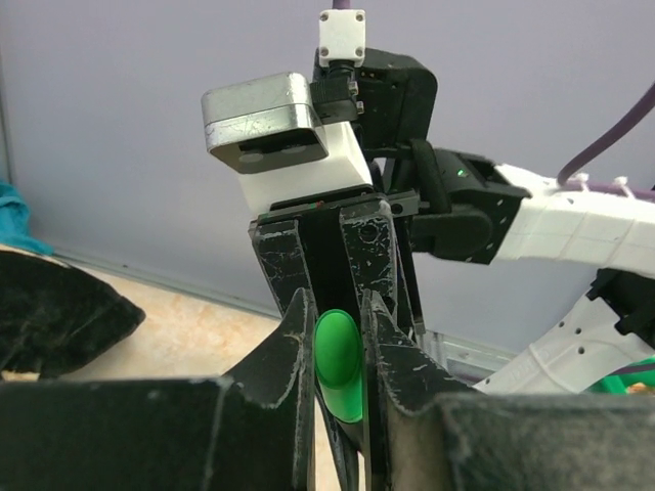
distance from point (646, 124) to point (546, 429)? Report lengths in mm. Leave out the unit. 715
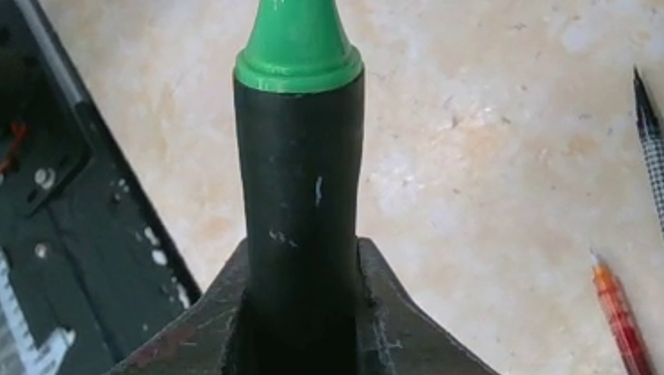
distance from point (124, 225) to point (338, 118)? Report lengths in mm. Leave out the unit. 429
